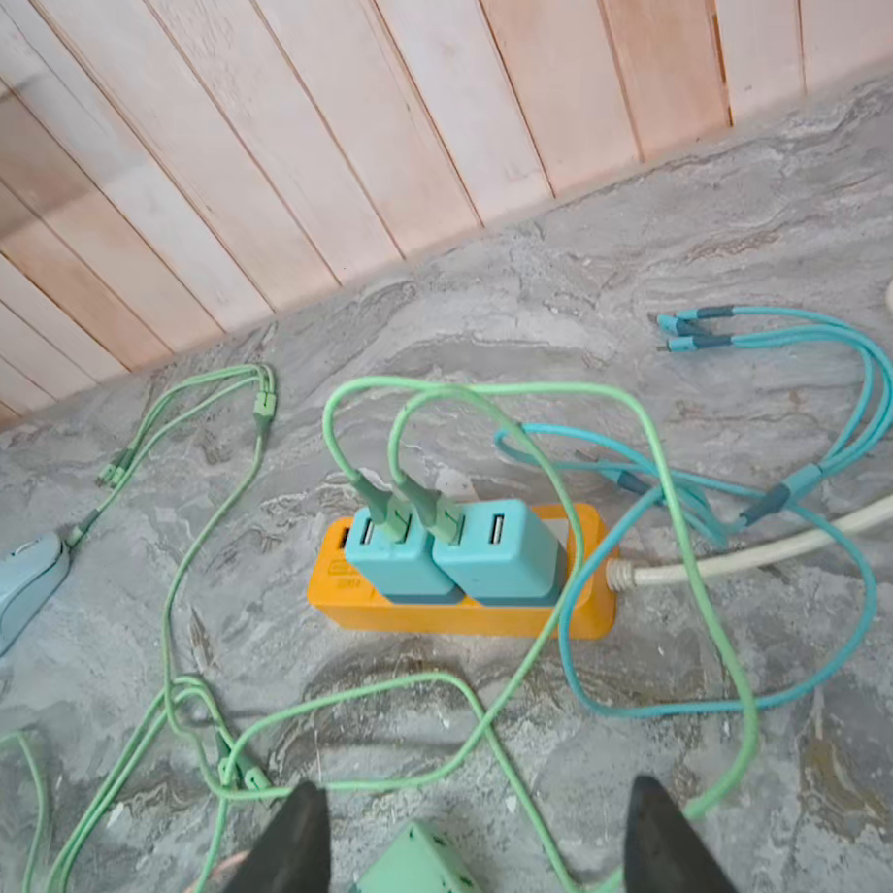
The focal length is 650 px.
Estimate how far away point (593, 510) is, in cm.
31.2
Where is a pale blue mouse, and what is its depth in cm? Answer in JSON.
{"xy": [16, 584], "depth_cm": 49.5}
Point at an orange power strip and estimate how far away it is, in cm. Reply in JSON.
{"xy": [340, 592], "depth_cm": 34.0}
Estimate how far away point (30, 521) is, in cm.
59.9
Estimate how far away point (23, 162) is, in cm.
53.1
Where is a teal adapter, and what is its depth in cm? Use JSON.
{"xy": [509, 560], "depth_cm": 24.9}
